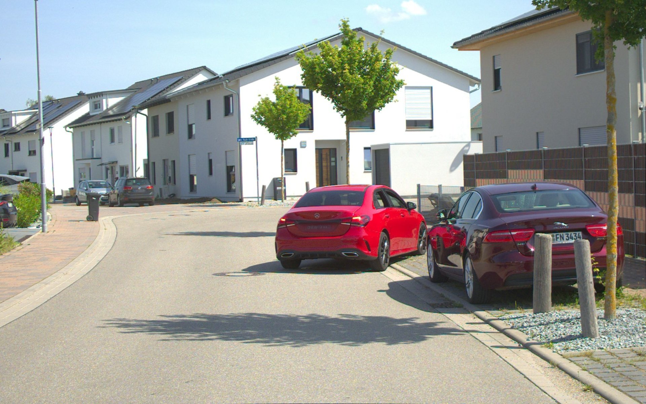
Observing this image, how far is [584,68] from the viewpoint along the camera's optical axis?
33662mm

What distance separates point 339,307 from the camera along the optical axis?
45.6ft

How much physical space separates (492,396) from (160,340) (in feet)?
13.4

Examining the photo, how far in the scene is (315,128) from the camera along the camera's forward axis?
57.9m

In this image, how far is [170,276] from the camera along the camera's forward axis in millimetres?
18145

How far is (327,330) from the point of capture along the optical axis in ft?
38.7

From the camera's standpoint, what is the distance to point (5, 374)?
9139 millimetres

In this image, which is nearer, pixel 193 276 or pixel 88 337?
pixel 88 337

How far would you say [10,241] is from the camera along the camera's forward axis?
23.3m

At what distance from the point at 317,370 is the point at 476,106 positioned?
5279 cm

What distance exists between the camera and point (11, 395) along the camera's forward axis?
8.25 metres

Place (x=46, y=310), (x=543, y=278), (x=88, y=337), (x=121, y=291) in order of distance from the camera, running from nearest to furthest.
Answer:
1. (x=88, y=337)
2. (x=543, y=278)
3. (x=46, y=310)
4. (x=121, y=291)

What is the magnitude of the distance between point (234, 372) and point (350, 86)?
21.1 m

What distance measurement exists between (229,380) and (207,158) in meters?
55.5

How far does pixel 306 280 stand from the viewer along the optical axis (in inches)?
688

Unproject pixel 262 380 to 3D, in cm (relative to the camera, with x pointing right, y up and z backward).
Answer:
(-45, -140, -890)

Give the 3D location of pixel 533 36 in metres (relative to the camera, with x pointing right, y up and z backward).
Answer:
(6.82, 5.13, -36.96)

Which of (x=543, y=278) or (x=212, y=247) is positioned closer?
(x=543, y=278)

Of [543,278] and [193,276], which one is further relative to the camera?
[193,276]

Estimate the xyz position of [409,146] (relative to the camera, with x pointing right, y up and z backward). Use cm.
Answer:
(415, 240, -5394)

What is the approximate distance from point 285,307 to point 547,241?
11.3 feet

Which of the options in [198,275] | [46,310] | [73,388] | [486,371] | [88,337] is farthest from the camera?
[198,275]

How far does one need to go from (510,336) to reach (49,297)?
6624 mm
